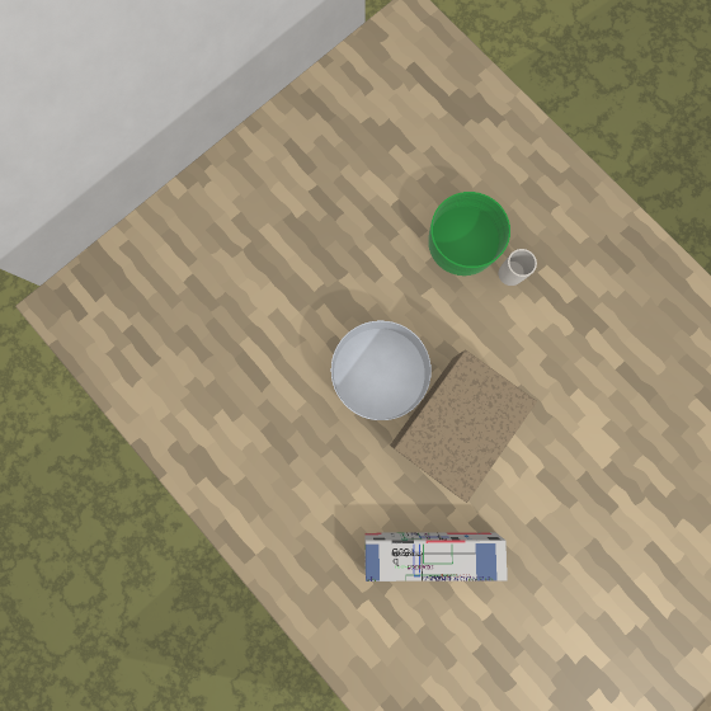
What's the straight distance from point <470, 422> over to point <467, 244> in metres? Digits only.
0.251
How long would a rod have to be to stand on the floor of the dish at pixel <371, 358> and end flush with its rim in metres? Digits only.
0.044
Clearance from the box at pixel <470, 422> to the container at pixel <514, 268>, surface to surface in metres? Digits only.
0.124
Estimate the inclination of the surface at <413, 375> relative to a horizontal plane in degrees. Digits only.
0
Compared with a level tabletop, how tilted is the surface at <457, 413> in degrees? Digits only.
0
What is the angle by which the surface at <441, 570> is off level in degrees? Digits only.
0
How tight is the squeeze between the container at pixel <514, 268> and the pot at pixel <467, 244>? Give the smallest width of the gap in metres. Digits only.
0.009
